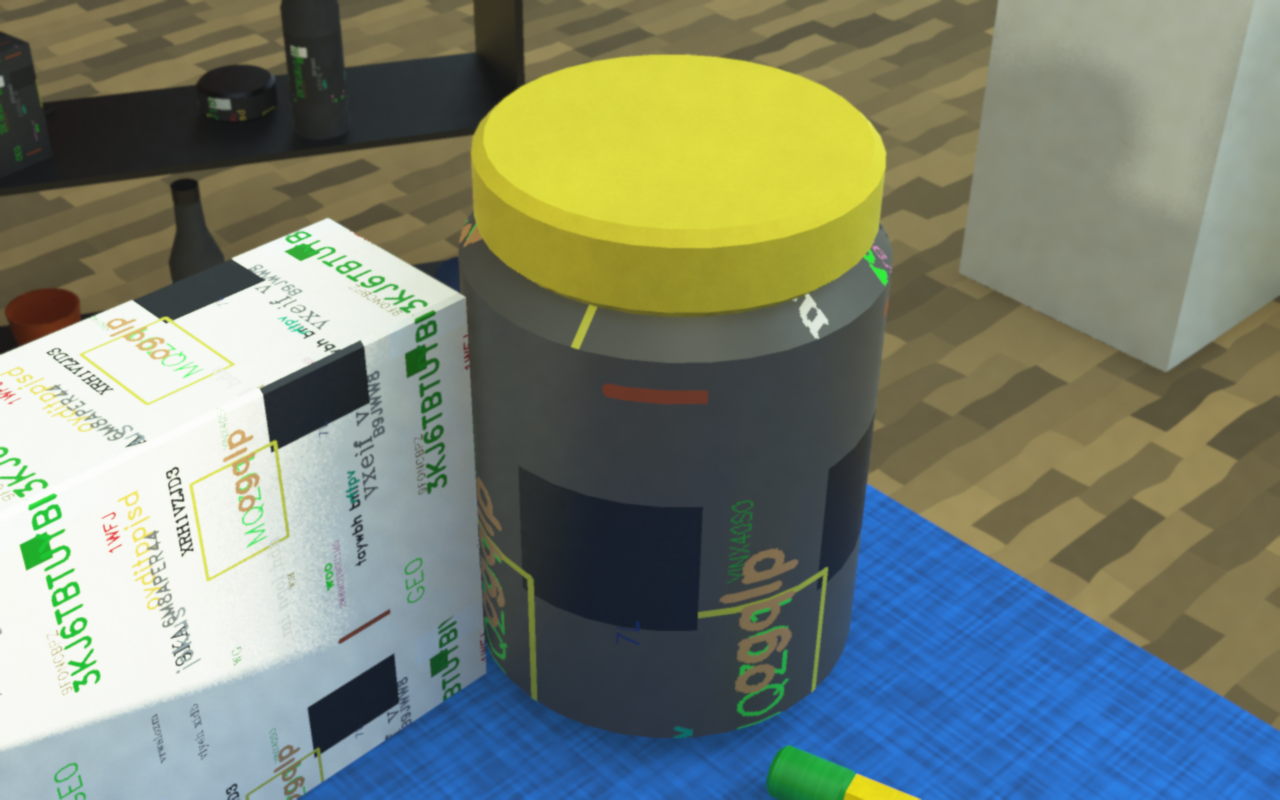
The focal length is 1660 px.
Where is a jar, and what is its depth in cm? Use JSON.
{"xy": [672, 385], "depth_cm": 24.9}
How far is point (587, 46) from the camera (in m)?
2.694
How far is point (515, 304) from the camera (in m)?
0.256
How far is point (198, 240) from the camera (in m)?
1.801
